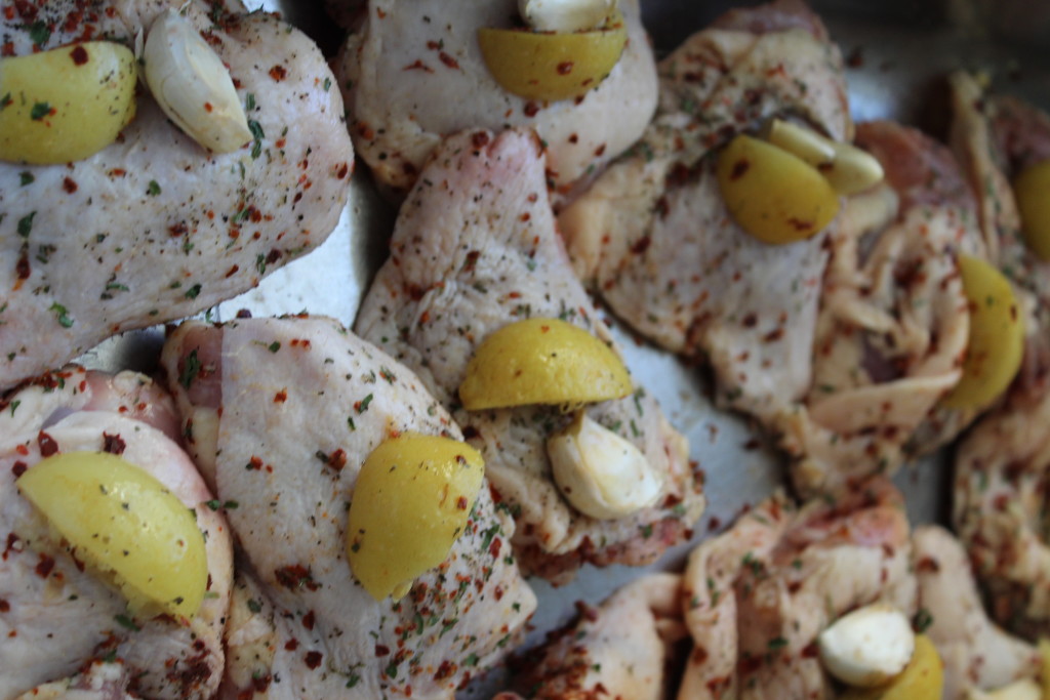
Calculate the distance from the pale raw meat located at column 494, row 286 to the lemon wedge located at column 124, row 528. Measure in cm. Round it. Approximately 15 cm.
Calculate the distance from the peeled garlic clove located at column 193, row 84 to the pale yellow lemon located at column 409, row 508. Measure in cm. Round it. Approximately 12 cm.
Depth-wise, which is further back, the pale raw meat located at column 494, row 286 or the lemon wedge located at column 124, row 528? The pale raw meat.
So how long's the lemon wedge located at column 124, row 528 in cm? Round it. Approximately 5 cm.
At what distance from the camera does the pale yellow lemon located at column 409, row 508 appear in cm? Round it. Approximately 39 cm.
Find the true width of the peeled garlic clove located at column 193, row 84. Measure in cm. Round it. Approximately 2 cm.
